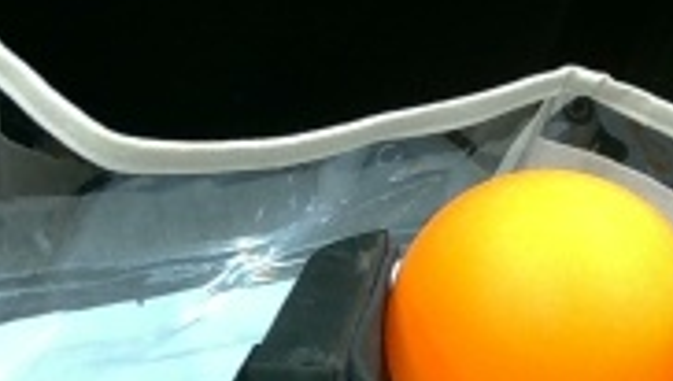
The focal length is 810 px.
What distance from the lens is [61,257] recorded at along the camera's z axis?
0.289 m

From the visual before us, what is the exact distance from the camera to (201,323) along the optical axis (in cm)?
43.8

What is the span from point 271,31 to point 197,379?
0.810m

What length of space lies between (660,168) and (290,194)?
0.464 ft

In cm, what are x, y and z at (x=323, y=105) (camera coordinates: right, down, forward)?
(-1.3, -12.7, 125.1)

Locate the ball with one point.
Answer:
[549, 331]

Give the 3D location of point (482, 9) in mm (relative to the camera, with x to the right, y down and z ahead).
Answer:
(231, -282, 1256)

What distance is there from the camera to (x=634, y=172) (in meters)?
0.307

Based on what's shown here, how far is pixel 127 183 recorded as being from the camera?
0.868 ft

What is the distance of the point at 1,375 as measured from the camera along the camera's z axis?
401 millimetres

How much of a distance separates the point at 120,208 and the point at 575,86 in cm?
16.4

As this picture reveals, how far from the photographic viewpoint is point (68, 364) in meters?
0.413

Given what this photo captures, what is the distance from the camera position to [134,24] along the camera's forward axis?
1094mm

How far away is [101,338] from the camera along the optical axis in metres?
0.429
